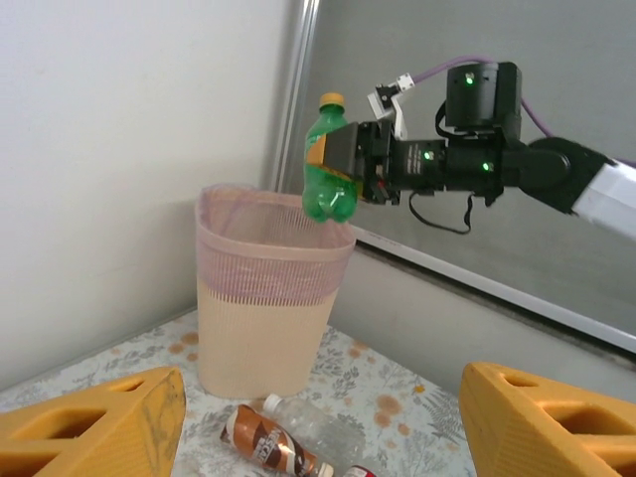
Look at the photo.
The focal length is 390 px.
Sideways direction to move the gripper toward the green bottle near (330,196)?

Right.

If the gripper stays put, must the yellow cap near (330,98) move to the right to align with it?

No.

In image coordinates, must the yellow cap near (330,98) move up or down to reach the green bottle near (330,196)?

Down.

